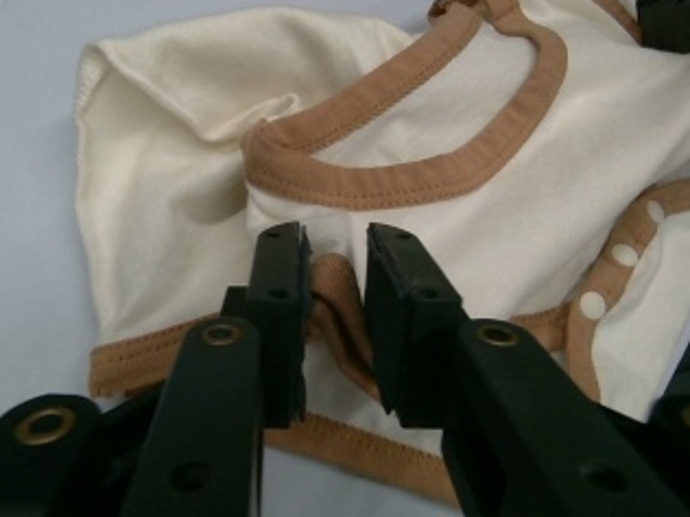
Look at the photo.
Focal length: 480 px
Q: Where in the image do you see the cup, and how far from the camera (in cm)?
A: not in the image
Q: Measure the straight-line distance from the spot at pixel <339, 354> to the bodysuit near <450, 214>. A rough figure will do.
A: 5 centimetres
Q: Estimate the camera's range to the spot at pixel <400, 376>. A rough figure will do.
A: 8 centimetres
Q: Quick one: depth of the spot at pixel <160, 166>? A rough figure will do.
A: 14 centimetres
